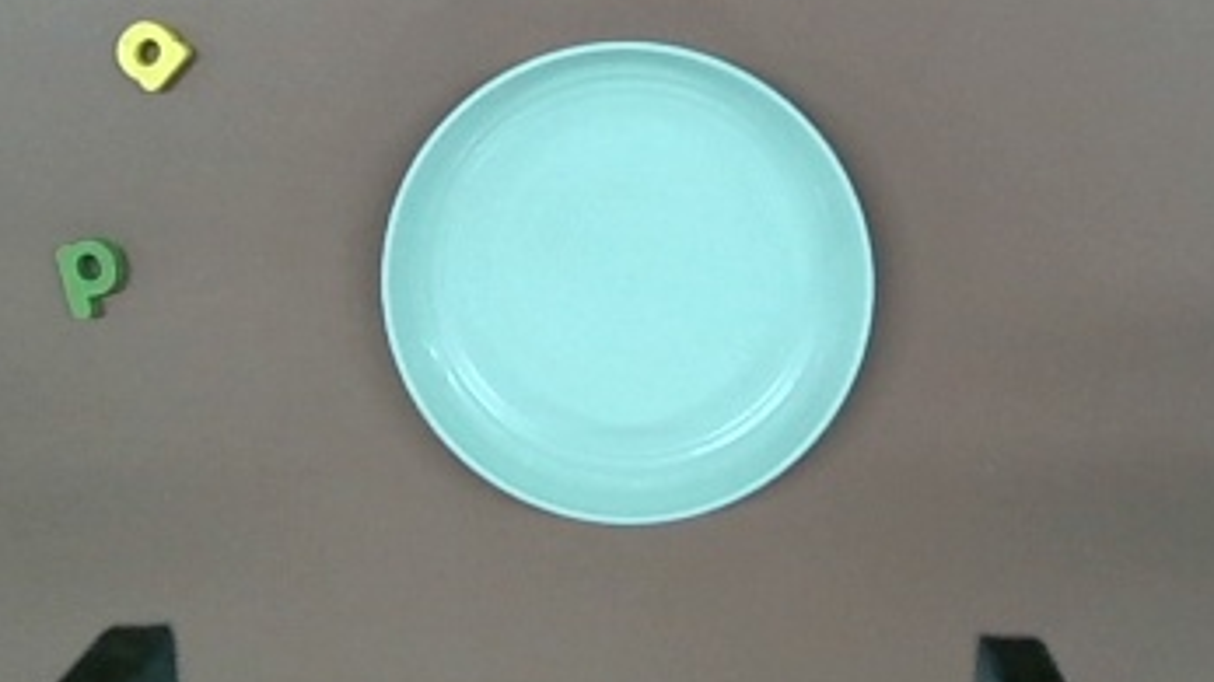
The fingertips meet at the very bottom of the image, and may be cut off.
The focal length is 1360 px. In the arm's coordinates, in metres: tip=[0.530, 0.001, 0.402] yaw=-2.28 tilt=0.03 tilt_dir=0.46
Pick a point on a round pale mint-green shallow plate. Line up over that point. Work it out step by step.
Round pale mint-green shallow plate: at (624, 264)
Where the gripper would land: (671, 217)
Error right in the image ≈ -0.019 m
Error up in the image ≈ -0.019 m
Image right, in the arm's axes = (cos(yaw), sin(yaw)) = (cos(-2.28), sin(-2.28)) = (-0.651, -0.759)
Image up, in the arm's axes = (-sin(yaw), cos(yaw)) = (0.759, -0.651)
Move = error right × image right + error up × image up = -0.019 × (-0.651, -0.759) + (-0.019) × (0.759, -0.651) = (-0.002, 0.027) m
Goal = tip + move = (0.530, 0.001) + (-0.002, 0.027) = (0.528, 0.028) m
Length of the move = √((-0.002)² + 0.027²) = 0.027 m
Lined up to begin with (within 0.02 m)? 0.027 ≥ 0.02, so no
